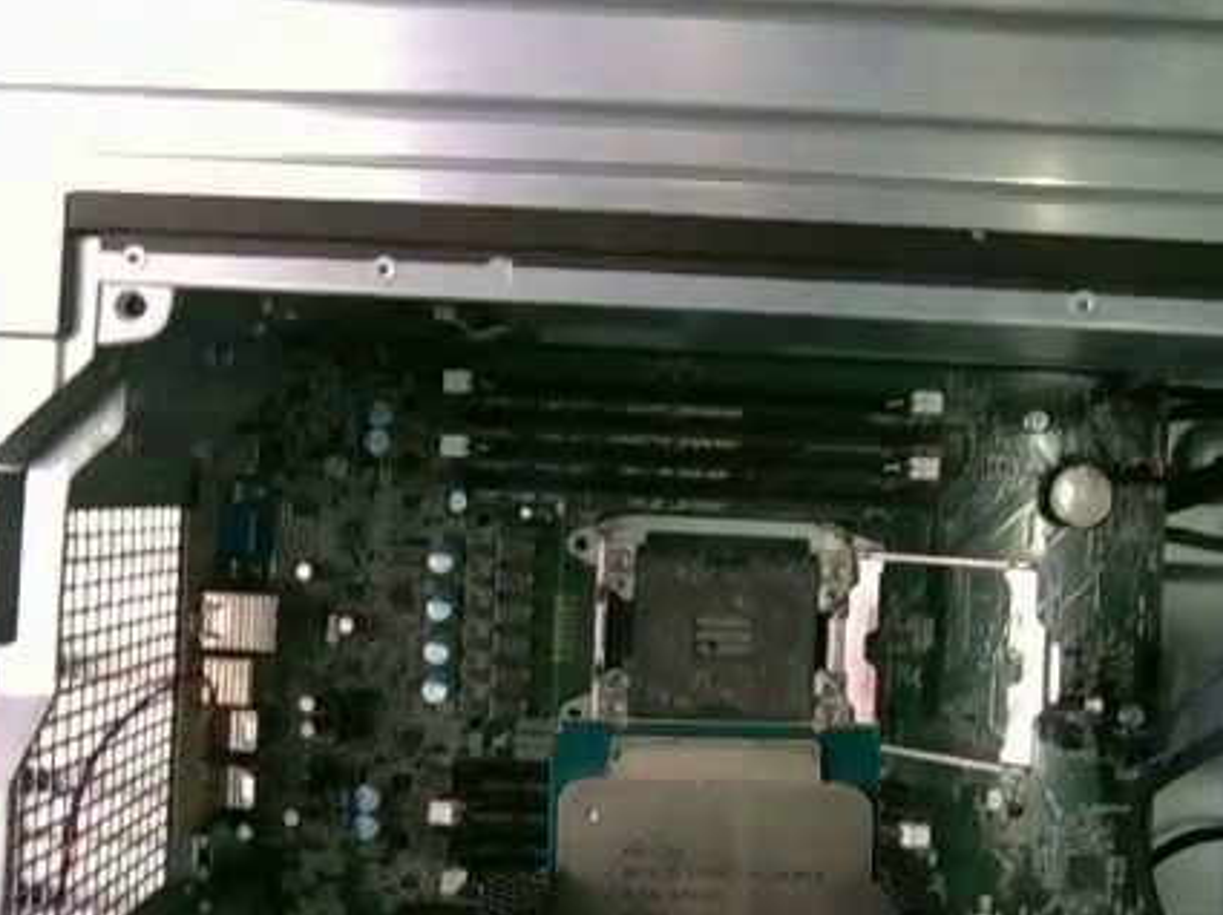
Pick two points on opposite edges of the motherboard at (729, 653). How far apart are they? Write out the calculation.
True size ≈ 30.2 cm
Endpoints: (202, 653), (1155, 653)
Apparent size = 1155 − 202 = 953 px
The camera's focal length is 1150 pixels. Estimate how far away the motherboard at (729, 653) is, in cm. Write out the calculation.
Depth = focal length × true size ÷ apparent size = 1150 × 30.2 ÷ 953 = 36.4 cm
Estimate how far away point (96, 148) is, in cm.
39.7
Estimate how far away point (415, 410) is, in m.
0.369
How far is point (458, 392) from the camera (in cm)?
35.7
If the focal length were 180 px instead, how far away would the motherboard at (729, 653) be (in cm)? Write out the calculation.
Depth = focal length × true size ÷ apparent size = 180 × 30.2 ÷ 953 = 5.7 cm
